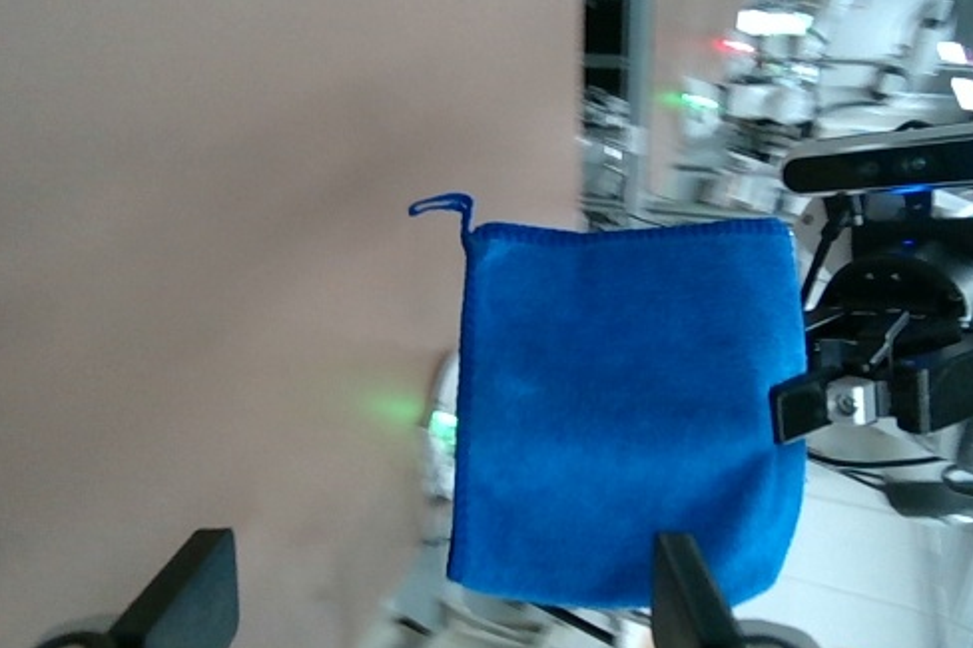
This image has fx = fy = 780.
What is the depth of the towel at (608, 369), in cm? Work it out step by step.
Actual size ≈ 13.3 cm
Edges: (608, 232), (608, 607)
Size in pixels = 607 − 232 = 375 px
Depth = focal length × actual size ÷ size in pixels = 780 × 13.3 ÷ 375 = 27.7 cm
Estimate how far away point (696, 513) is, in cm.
26.3
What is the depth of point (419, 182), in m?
1.01
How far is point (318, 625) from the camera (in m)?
0.92
